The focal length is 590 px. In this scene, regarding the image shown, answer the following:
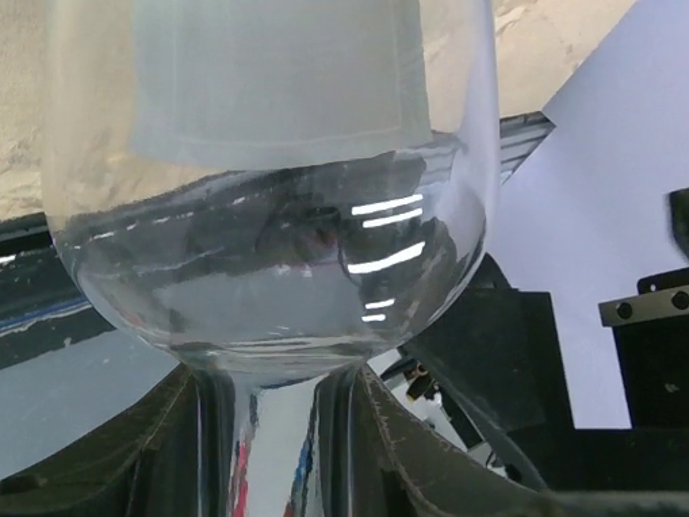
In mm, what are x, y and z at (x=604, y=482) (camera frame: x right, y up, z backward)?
(88, -76, -200)

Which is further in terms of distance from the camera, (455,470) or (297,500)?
(297,500)

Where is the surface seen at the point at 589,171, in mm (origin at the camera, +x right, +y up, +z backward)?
(273, 98, -668)

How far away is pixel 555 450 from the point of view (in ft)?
0.654

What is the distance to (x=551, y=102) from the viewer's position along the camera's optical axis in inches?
26.69

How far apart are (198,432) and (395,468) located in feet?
0.166

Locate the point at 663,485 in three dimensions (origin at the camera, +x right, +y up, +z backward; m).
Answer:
(0.100, -0.071, -0.187)

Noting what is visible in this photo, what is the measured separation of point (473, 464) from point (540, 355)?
136 mm

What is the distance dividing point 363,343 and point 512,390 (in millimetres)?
102

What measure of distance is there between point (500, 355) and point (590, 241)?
0.542m

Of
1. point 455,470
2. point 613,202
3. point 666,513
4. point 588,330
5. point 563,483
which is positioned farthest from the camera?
point 588,330

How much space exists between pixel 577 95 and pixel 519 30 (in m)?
0.245

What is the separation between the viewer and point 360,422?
0.100 meters

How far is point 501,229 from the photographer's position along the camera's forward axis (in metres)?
0.762

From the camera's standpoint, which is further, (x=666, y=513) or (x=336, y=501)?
(x=336, y=501)

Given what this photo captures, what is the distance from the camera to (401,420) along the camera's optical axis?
97 mm

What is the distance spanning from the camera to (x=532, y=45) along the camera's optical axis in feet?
1.594

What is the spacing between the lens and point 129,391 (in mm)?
522

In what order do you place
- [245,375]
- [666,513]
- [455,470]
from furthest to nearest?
1. [245,375]
2. [455,470]
3. [666,513]

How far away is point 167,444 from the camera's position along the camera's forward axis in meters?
0.088

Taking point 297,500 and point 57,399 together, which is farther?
point 57,399

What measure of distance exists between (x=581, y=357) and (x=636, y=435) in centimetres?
57.3

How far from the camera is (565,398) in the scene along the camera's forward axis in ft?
0.678
